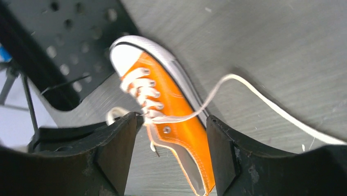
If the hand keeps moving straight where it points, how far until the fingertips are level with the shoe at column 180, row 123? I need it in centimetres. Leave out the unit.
4.0
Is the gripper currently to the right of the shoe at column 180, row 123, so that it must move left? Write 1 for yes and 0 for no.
0
